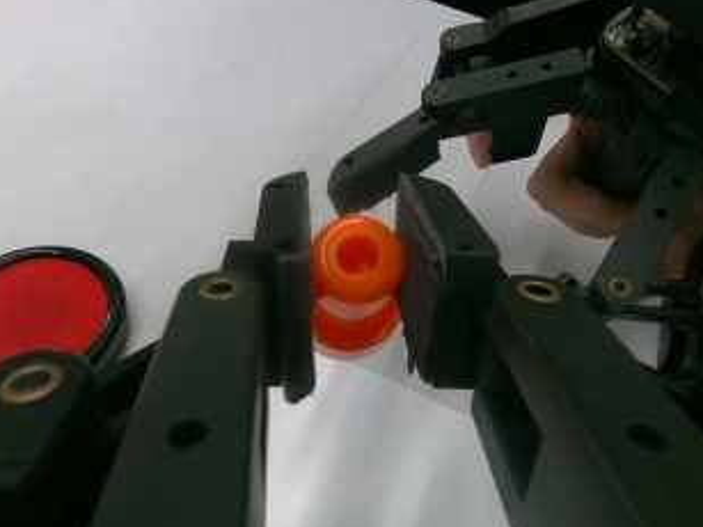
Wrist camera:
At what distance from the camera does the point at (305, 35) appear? approx. 14.4 in
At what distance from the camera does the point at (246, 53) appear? approx. 13.3 in
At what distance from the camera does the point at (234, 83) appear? approx. 12.4 in
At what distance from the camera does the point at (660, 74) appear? approx. 5.8 in
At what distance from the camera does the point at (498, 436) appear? approx. 3.1 in
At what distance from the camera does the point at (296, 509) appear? approx. 6.8 in
